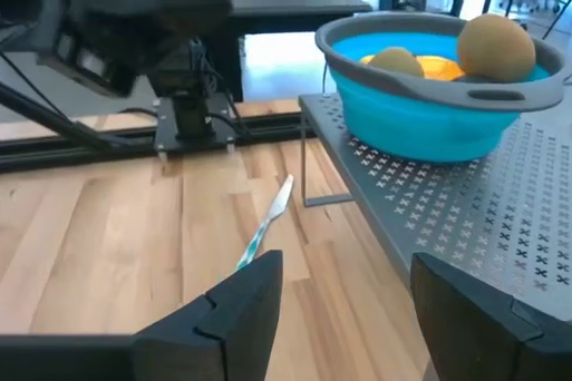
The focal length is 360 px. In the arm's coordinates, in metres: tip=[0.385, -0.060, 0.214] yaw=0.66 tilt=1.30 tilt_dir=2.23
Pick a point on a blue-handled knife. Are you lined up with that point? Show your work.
Blue-handled knife: at (263, 227)
Going straight down, the gripper lands: below the image
Offset right in the image ≈ -0.080 m
Offset up in the image ≈ 0.269 m
Image right, in the arm's axes = (cos(yaw), sin(yaw)) = (cos(0.66), sin(0.66)) = (0.790, 0.613)
Image up, in the arm's axes = (-sin(yaw), cos(yaw)) = (-0.613, 0.790)
Move = offset right · image right + offset up · image up = -0.080 · (0.790, 0.613) + 0.269 · (-0.613, 0.790) = (-0.228, 0.163) m
Goal = tip + move = (0.385, -0.060) + (-0.228, 0.163) = (0.157, 0.103) m
Length of the move = √((-0.228)² + 0.163²) = 0.280 m
Lined up (within 0.02 m)? 0.280 ≥ 0.02, so no
